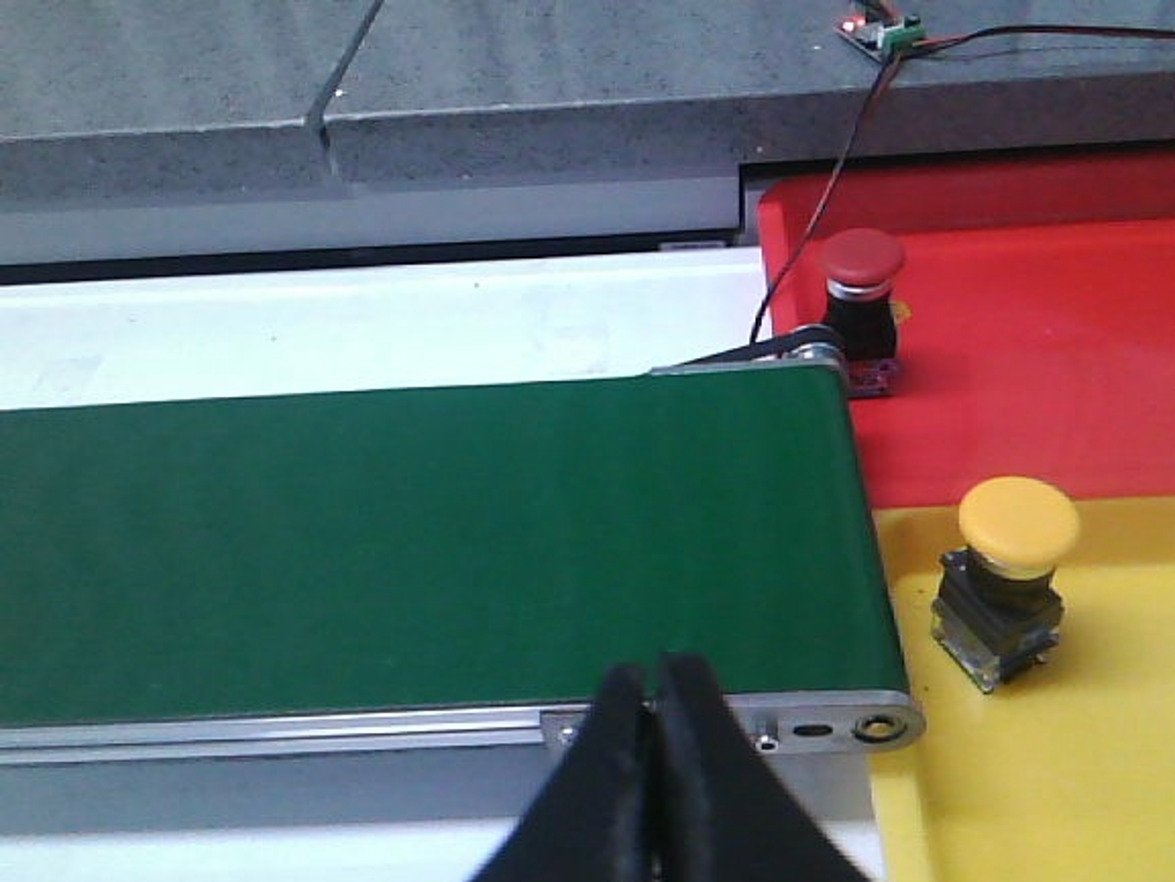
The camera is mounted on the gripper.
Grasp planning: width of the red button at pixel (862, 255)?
Roughly 3.5 centimeters.

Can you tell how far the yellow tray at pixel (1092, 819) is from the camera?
Roughly 33.1 centimeters.

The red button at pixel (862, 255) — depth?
Roughly 43.9 centimeters.

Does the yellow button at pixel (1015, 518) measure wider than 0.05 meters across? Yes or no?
No.

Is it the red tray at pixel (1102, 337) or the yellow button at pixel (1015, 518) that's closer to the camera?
The yellow button.

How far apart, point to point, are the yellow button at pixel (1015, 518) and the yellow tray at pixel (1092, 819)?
Roughly 10.2 centimeters.

